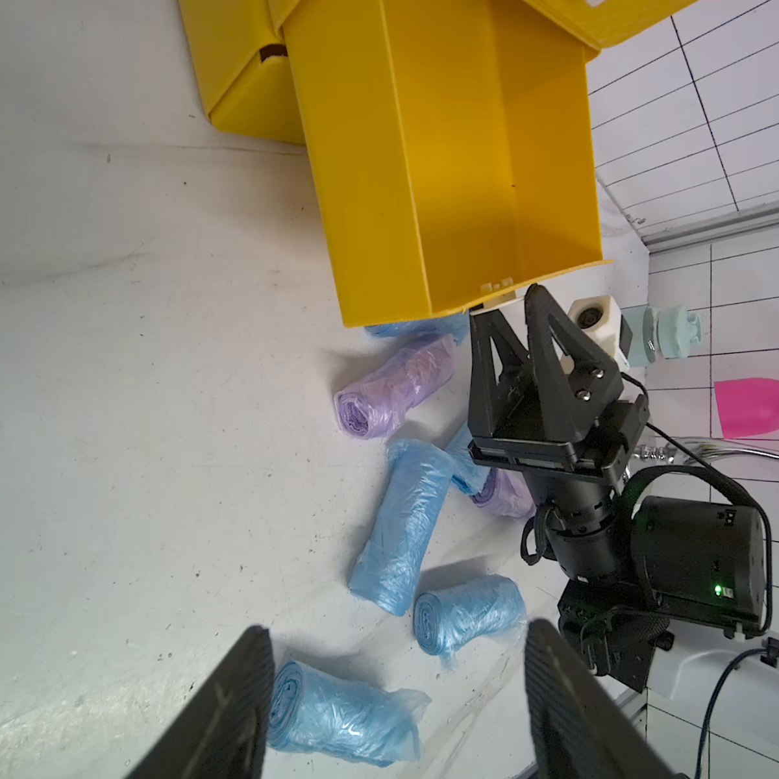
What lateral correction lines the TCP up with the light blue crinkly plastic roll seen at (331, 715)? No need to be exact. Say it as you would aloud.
Left thirty-two millimetres

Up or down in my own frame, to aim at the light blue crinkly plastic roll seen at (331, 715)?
Down

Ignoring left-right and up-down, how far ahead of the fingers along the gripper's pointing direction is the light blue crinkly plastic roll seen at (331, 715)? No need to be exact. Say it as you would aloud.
Eighty-two millimetres

